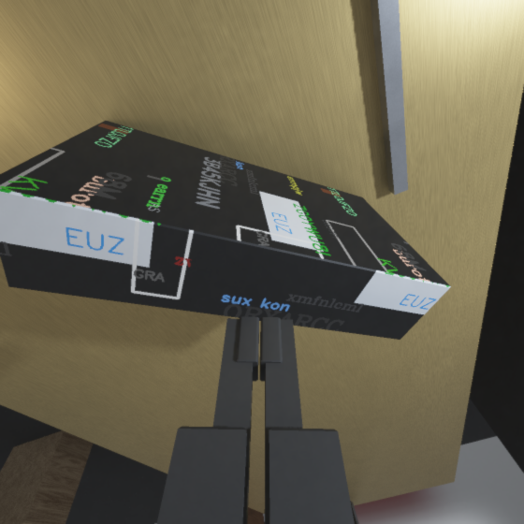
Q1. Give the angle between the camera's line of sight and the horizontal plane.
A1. 52 deg

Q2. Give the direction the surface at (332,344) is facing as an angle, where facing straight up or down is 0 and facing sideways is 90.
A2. 0 deg

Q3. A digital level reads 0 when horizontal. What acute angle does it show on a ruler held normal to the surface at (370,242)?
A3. 0 deg

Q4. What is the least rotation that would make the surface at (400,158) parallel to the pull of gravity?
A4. 90 deg

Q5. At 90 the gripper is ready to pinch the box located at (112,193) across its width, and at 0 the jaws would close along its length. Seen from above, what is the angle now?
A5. 17 deg

